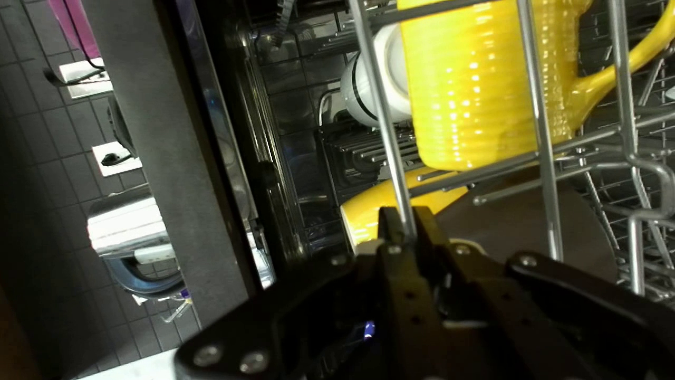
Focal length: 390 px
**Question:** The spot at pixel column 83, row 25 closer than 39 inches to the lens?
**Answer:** Yes.

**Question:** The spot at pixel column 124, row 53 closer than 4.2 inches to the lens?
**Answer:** No.

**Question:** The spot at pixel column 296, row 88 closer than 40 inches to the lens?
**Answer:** Yes.

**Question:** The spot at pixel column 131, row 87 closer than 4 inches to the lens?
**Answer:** No.

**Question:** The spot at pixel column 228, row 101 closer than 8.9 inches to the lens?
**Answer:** No.

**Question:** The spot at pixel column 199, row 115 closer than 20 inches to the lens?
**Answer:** Yes.

